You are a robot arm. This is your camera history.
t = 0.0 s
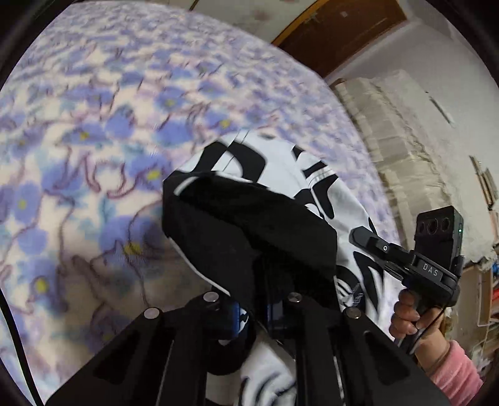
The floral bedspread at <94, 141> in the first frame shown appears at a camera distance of 138 mm.
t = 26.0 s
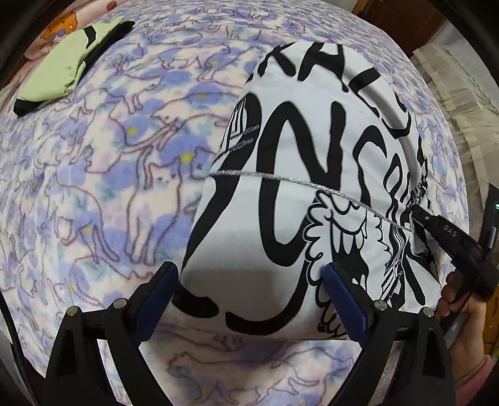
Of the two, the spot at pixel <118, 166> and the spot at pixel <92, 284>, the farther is the spot at pixel <118, 166>.
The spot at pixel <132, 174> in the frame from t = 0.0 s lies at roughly 153 mm from the camera.
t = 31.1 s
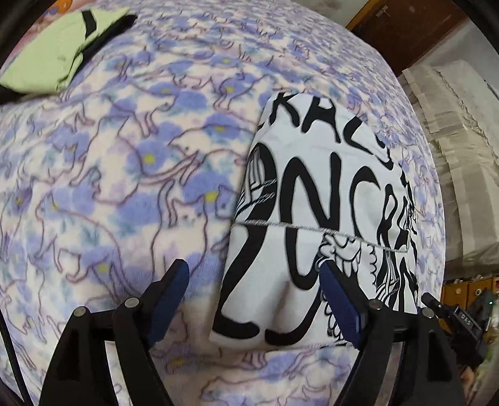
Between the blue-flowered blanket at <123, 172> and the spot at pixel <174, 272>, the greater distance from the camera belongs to the blue-flowered blanket at <123, 172>.
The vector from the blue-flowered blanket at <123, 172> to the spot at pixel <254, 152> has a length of 139 mm.
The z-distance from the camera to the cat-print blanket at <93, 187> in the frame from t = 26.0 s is 154 mm.
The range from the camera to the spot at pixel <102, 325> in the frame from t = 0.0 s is 94 mm.
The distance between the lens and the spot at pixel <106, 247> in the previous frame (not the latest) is 147 mm.
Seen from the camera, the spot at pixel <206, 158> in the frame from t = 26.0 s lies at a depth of 184 mm.
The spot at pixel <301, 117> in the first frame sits 410 mm from the camera.
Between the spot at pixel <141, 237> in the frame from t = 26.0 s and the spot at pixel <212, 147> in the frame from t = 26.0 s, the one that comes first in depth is the spot at pixel <141, 237> in the frame from t = 26.0 s.
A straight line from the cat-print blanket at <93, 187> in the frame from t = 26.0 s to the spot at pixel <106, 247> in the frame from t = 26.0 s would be 66 mm long.
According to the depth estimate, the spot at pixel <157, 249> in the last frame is 168 mm from the camera.
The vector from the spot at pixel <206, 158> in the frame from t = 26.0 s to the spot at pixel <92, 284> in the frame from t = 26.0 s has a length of 176 mm.
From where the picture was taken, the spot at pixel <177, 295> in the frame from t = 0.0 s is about 138 mm away.
